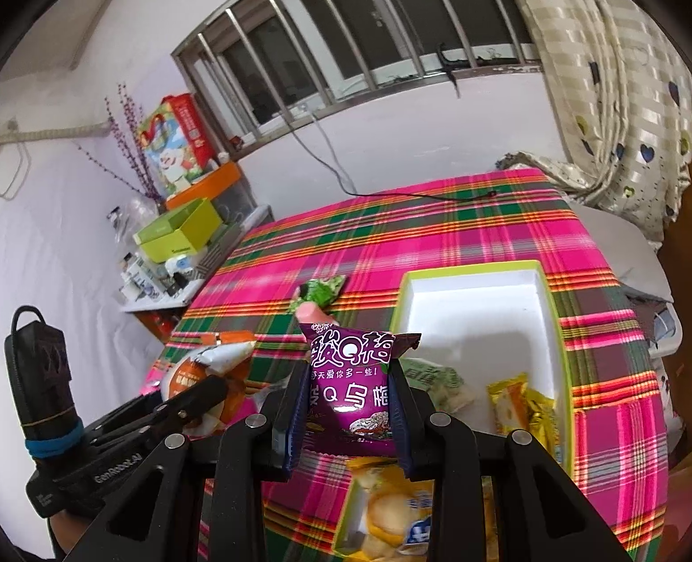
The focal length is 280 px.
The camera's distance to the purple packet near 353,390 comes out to 104 mm.
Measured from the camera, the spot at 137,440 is 88 mm away.
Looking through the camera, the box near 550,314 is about 195 mm away.
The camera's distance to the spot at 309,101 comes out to 711 mm.
